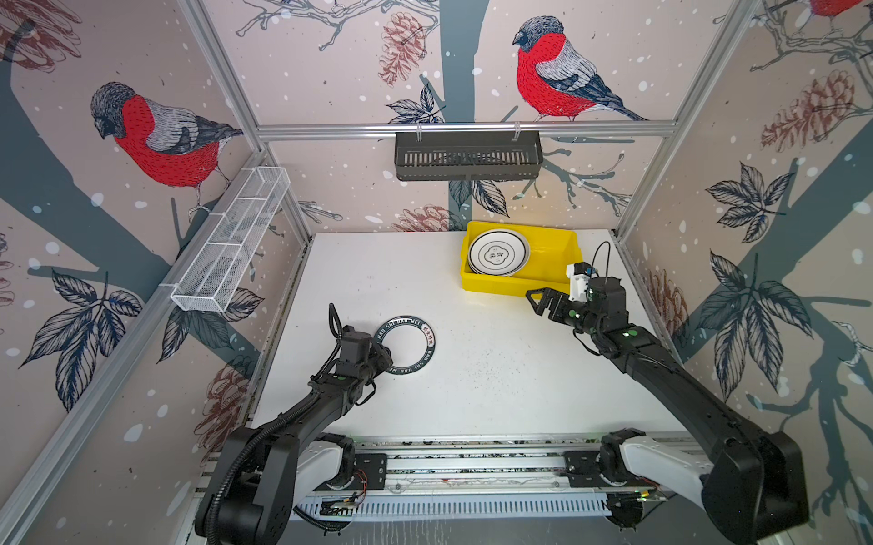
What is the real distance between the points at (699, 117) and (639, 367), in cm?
77.5
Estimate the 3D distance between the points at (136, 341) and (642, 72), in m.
1.26
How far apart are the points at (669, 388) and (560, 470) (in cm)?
38.5
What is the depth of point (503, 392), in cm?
86.7
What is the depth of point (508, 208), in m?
1.23
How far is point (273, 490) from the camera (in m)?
0.41
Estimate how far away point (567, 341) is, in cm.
97.6
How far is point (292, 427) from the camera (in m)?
0.48
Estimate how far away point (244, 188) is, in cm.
86.9
